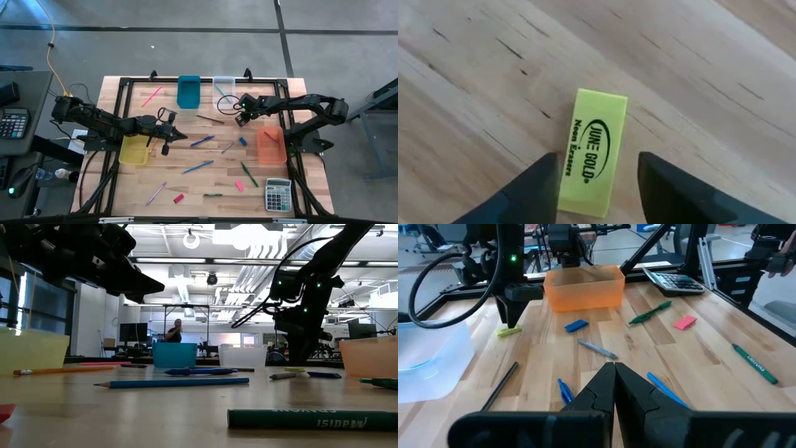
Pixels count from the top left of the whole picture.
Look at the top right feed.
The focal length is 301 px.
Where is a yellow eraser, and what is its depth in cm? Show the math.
Position in the image: (594, 143)
Endpoints: (581, 213), (603, 93)
Span in pixels = sqrt((603 - 581)**2 + (213 - 93)**2) = 122 px
Physical span ~ 4.7 cm
Depth = focal length * physical span / span in pixels = 301 * 4.7 / 122 = 11.6 cm
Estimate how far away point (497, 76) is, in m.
0.123
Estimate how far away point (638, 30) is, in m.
0.121
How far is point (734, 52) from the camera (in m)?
0.120
